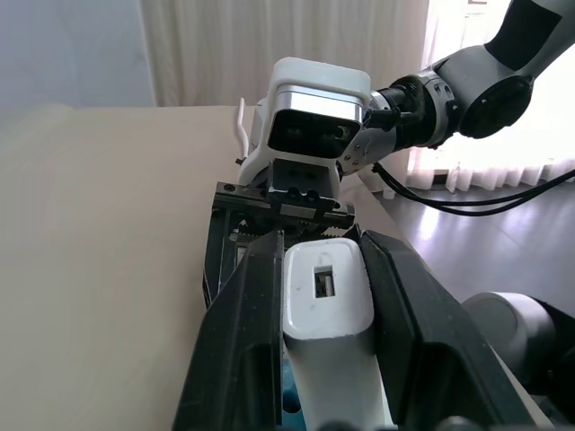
Which is nearer to us in this shot, the white charger near <328, 297> or pixel <277, 173>? Tell me briefly. -> Should be the white charger near <328, 297>.
Which is nearer to us in this shot, pixel <324, 272> or pixel <476, 107>? Tell me briefly. -> Should be pixel <324, 272>.
Which is nearer to us in this shot, pixel <348, 161> or pixel <249, 249>? Tell me briefly. -> Should be pixel <249, 249>.
Which is nearer to us in this shot, pixel <277, 22> or pixel <373, 364>? Tell me briefly. -> Should be pixel <373, 364>.
